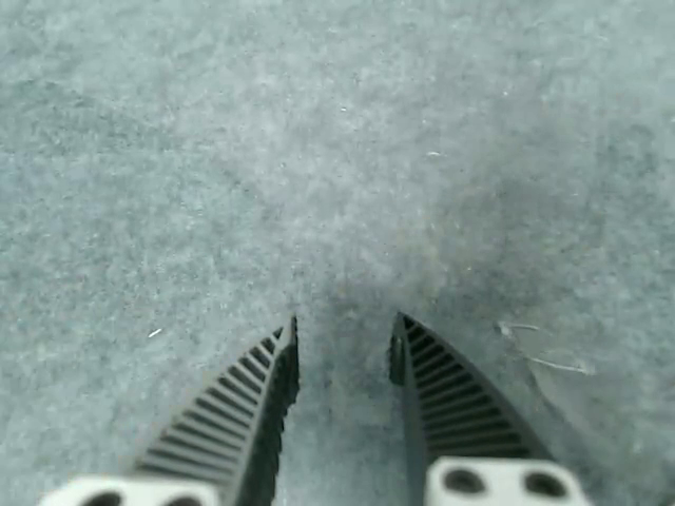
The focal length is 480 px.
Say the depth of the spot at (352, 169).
16.3 cm
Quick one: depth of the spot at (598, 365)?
14.0 cm
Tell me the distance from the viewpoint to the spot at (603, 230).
15.0 cm
